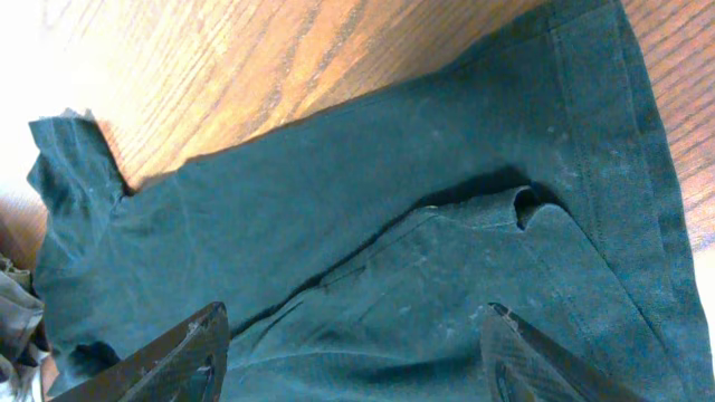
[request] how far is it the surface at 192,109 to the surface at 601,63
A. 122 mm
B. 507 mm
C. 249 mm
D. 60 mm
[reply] C.
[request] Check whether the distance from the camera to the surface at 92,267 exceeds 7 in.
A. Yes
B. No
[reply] A.
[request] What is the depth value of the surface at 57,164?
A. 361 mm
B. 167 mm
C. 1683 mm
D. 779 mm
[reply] A.
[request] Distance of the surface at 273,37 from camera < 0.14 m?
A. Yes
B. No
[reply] B.
